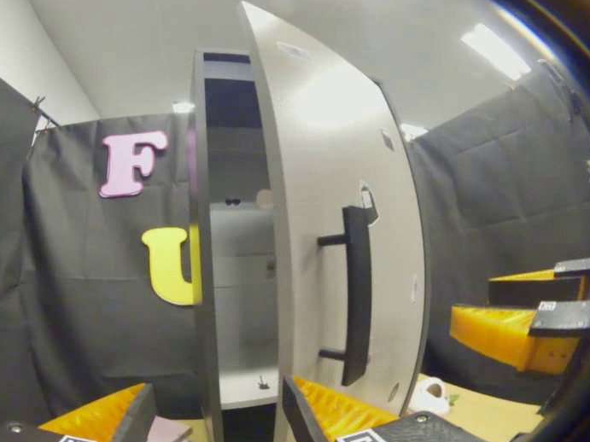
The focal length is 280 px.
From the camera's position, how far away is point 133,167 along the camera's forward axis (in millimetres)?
937

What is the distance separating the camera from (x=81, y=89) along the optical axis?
5.743 ft

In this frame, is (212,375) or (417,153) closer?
(212,375)

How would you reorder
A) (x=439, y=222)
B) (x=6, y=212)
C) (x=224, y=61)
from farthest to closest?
(x=439, y=222) → (x=6, y=212) → (x=224, y=61)

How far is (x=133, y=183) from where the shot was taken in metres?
0.918

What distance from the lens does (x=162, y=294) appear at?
31.76 inches

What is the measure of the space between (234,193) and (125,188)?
54.5cm

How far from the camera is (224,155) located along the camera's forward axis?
2.268 ft

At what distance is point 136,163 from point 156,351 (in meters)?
0.832

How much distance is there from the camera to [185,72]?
2.066 metres

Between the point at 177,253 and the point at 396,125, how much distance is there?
806 mm

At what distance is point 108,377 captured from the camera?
24.23 inches

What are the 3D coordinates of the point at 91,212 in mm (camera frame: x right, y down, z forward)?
(-735, -48, 800)

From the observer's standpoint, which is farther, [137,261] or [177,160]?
[177,160]

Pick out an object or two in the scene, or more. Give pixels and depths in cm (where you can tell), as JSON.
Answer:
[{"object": "black bar handle", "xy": [355, 296]}, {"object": "grey cabinet", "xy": [205, 270], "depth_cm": 30.9}, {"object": "white shelf", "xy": [244, 386], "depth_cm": 37.5}]

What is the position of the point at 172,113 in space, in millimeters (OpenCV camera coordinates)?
(-528, -587, 1087)

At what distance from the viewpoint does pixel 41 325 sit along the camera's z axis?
1.813 feet

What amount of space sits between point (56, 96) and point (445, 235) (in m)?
2.736
